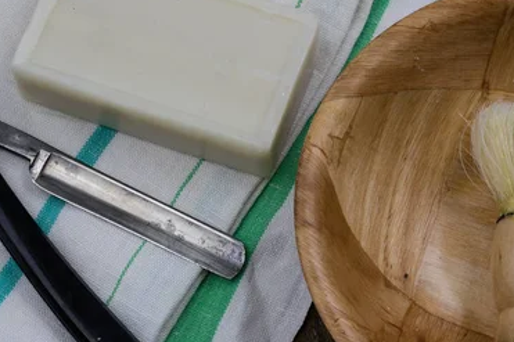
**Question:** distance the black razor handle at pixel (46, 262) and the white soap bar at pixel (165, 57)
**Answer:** 0.09 m

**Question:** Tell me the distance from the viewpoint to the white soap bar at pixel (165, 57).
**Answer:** 0.56 m

